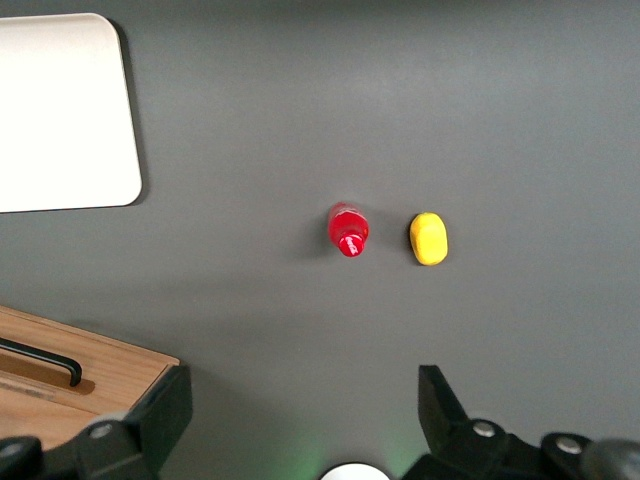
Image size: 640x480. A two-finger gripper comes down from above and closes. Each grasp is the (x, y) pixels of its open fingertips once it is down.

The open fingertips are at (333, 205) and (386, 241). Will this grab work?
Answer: No

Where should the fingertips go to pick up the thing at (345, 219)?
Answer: [[323, 219], [375, 256]]

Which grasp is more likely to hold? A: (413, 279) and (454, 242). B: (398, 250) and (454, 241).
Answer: B

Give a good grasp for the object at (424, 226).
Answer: [[403, 239], [448, 233]]

